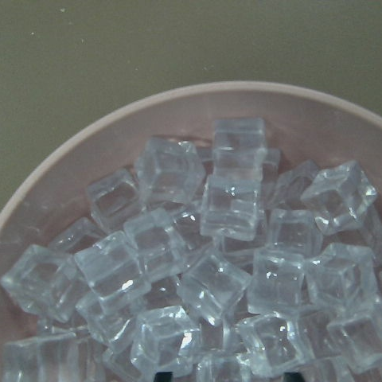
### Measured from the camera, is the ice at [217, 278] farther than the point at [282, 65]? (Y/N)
N

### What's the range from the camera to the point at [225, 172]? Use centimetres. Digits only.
16.3

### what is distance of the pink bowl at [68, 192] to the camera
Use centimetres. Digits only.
15.9

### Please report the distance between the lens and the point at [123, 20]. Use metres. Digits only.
0.247

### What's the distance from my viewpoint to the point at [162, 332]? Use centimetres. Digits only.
16.3

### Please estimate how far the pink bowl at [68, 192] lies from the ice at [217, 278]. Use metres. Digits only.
0.075

